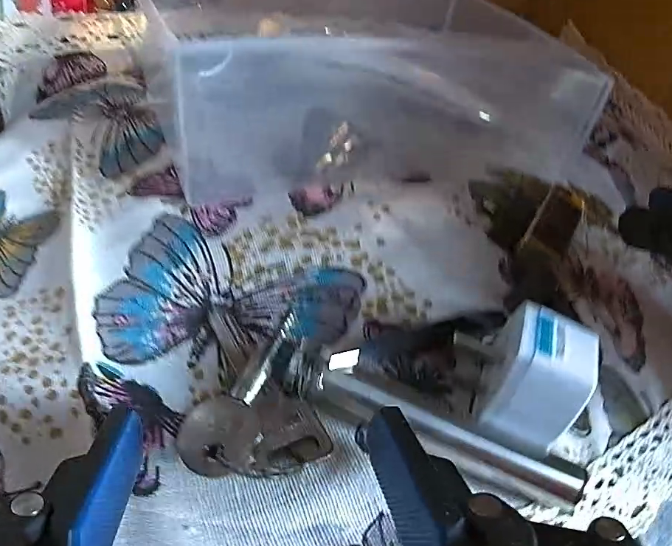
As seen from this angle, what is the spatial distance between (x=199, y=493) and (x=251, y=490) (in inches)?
0.56

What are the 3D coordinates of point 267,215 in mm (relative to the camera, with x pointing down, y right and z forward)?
(-23, -28, 183)

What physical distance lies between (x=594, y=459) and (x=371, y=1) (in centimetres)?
32.4

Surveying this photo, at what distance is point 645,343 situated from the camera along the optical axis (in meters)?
0.182

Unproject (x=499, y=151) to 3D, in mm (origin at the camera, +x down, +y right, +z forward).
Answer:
(-68, 94, 240)

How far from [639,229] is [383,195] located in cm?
12.2

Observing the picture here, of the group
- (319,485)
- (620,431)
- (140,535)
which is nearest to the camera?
(140,535)

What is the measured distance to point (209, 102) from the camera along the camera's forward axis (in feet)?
0.473

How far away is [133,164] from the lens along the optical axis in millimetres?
192

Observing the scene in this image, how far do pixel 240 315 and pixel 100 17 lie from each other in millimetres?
229

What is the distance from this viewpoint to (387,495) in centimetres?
9.2

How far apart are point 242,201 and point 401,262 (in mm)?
71

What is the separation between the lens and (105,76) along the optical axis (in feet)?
0.784

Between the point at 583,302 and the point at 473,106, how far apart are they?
4.10 inches

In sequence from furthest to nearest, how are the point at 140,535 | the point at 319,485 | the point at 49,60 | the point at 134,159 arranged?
the point at 49,60 → the point at 134,159 → the point at 319,485 → the point at 140,535

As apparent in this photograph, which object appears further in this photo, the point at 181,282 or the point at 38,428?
the point at 181,282

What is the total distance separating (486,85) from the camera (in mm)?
193

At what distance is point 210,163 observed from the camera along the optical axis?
0.166 meters

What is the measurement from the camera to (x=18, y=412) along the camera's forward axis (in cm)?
10.4

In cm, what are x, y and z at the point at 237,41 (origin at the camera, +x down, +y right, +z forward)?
(-7.5, -2.9, 13.1)

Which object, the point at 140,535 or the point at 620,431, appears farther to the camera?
the point at 620,431

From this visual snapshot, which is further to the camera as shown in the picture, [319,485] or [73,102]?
[73,102]

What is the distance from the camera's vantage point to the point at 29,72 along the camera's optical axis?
22.1cm
